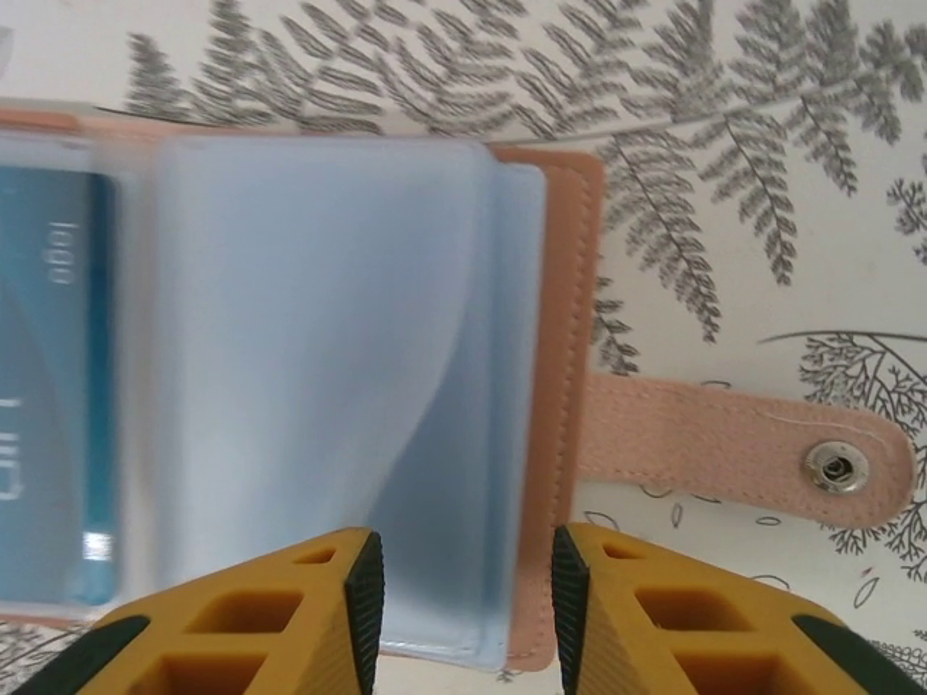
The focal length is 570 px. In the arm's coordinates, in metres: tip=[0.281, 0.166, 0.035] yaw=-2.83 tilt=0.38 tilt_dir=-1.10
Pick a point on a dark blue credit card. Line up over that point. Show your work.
Dark blue credit card: pixel (55, 213)
Spot straight below the gripper: (473, 516)
Gap right in the image ≈ -0.078 m
Gap up in the image ≈ 0.058 m
Image right, in the arm's axes = (cos(yaw), sin(yaw)) = (cos(-2.83), sin(-2.83)) = (-0.952, -0.307)
Image up, in the arm's axes = (-sin(yaw), cos(yaw)) = (0.307, -0.952)
Move = gap right × image right + gap up × image up = -0.078 × (-0.952, -0.307) + 0.058 × (0.307, -0.952) = (0.092, -0.031) m
Goal = tip + move = (0.281, 0.166) + (0.092, -0.031) = (0.373, 0.135) m
Length of the move = √(0.092² + (-0.031)²) = 0.097 m
Lined up already (within 0.02 m)? 0.097 ≥ 0.02, so no
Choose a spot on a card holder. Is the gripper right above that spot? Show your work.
Card holder: pixel (610, 427)
Spot straight below the gripper: (473, 516)
Gap right in the image ≈ 0.027 m
Gap up in the image ≈ 0.015 m
Image right, in the arm's axes = (cos(yaw), sin(yaw)) = (cos(-2.83), sin(-2.83)) = (-0.952, -0.307)
Image up, in the arm's axes = (-sin(yaw), cos(yaw)) = (0.307, -0.952)
Move = gap right × image right + gap up × image up = 0.027 × (-0.952, -0.307) + 0.015 × (0.307, -0.952) = (-0.021, -0.023) m
Goal = tip + move = (0.281, 0.166) + (-0.021, -0.023) = (0.260, 0.143) m
Length of the move = √((-0.021)² + (-0.023)²) = 0.031 m
Lined up (within 0.02 m)? 0.031 ≥ 0.02, so no
